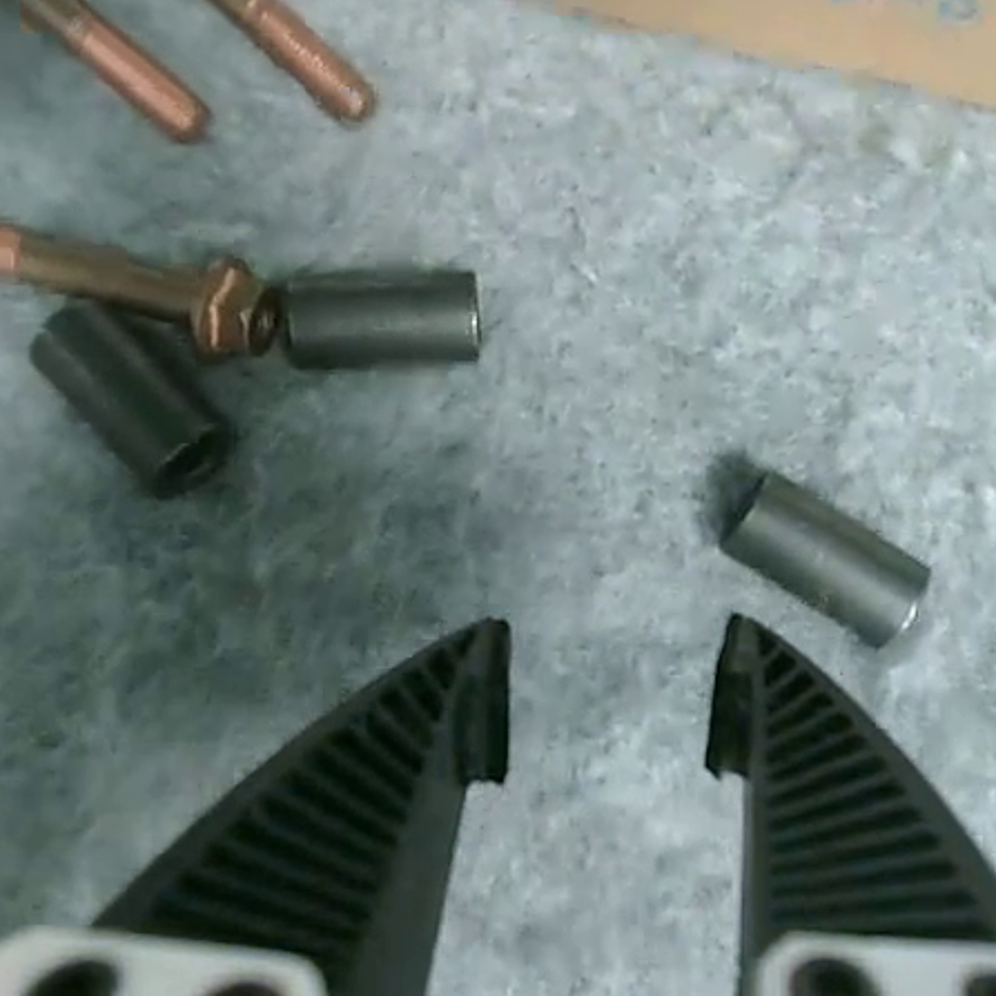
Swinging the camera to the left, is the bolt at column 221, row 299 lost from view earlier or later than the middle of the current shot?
later
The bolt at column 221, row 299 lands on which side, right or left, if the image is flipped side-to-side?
right
